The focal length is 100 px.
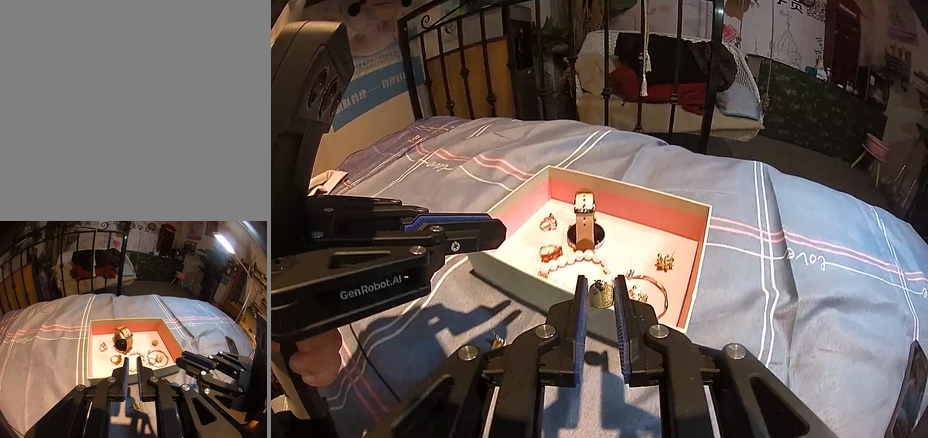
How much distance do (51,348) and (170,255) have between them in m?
3.44

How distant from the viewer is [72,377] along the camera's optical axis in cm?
16.6

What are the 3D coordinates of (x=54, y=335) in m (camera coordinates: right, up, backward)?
(-0.222, -0.005, -0.226)

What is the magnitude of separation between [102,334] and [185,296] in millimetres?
2344

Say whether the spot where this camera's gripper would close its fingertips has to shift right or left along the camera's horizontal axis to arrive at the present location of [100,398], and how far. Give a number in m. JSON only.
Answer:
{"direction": "left", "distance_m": 0.022}

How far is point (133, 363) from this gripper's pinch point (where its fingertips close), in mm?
97

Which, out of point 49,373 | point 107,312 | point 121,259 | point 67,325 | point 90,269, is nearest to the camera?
point 49,373

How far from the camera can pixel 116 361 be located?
0.22m

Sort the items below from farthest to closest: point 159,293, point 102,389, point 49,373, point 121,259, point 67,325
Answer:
point 159,293, point 121,259, point 67,325, point 49,373, point 102,389

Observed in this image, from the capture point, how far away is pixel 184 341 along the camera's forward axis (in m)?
0.29

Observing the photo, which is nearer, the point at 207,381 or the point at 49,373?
the point at 207,381

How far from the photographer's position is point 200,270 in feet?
5.95

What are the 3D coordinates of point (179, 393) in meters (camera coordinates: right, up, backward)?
(0.036, -0.047, -0.065)

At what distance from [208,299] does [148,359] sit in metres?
2.86

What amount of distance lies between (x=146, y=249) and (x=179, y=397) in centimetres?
306.3

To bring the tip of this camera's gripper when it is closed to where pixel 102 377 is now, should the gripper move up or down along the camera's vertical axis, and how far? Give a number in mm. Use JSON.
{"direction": "down", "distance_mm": 32}

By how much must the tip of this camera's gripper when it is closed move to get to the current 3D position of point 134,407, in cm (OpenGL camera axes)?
(0.2, -9.7, -1.9)

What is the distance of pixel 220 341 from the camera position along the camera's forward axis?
0.30m

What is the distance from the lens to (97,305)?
0.35 m

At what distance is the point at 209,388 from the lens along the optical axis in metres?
0.08

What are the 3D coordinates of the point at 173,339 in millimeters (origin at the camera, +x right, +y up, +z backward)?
(98, -15, -239)

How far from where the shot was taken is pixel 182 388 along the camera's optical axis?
0.06m

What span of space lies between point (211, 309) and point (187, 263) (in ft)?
9.64

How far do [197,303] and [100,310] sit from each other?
0.58 meters

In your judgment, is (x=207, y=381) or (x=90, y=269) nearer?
(x=207, y=381)

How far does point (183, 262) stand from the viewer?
241.4cm

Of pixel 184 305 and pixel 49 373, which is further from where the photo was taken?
pixel 184 305
